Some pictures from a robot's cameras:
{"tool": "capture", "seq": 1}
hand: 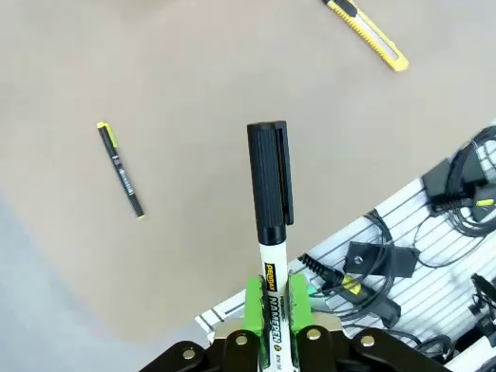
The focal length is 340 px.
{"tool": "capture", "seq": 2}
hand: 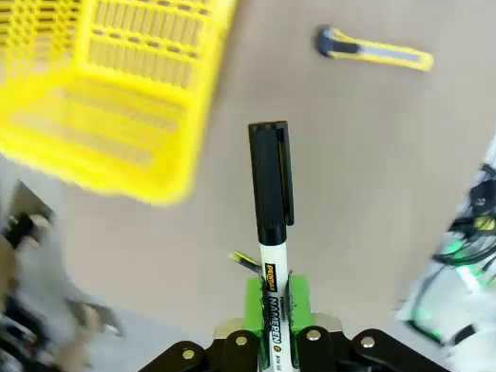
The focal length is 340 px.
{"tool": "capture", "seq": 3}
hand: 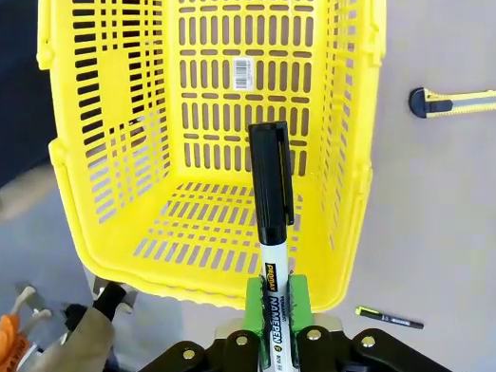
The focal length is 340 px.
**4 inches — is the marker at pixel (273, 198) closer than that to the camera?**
no

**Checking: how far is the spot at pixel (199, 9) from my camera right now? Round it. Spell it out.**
fifteen inches

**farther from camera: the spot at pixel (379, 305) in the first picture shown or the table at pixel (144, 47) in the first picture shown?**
the spot at pixel (379, 305) in the first picture shown

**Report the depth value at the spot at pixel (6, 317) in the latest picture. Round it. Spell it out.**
seventy-six inches

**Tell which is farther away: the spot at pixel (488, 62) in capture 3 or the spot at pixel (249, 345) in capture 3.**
the spot at pixel (488, 62) in capture 3

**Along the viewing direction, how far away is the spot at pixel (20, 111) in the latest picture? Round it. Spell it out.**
fifteen inches

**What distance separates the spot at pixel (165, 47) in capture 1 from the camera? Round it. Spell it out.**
fifteen inches

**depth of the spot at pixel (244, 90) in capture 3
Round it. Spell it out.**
sixteen inches

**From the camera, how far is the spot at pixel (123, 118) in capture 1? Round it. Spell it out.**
sixteen inches

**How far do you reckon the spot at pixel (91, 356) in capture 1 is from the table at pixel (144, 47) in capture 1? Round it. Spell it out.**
sixty-five inches

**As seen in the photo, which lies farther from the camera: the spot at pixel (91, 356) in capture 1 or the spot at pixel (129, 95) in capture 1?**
the spot at pixel (91, 356) in capture 1

